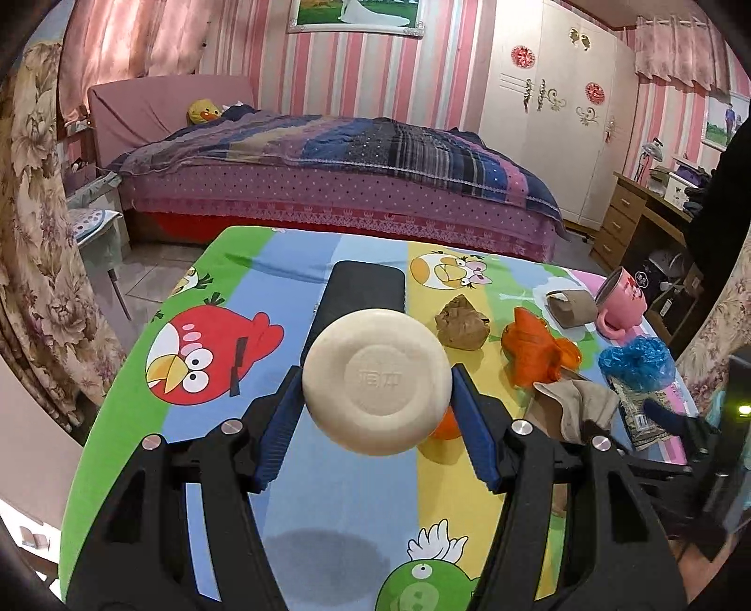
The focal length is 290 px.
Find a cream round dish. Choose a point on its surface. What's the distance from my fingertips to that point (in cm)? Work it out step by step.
Where the fingertips would meet: at (374, 375), depth ≈ 13.1 cm
Cream round dish: at (376, 372), depth ≈ 10.5 cm
Ahead = object depth - fingertip depth = 10.5 - 13.1 = -2.6 cm
Right of the fingertips ≈ 0.1 cm
Down from the fingertips ≈ -0.8 cm
Total distance = √(ahead² + right² + down²) = √((-2.6)² + 0.1² + (-0.8)²) = 2.7 cm
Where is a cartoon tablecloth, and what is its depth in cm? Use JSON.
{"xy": [211, 357], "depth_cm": 21.9}
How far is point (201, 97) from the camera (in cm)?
156.1
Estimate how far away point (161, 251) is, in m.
1.217
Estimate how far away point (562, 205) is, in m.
2.184
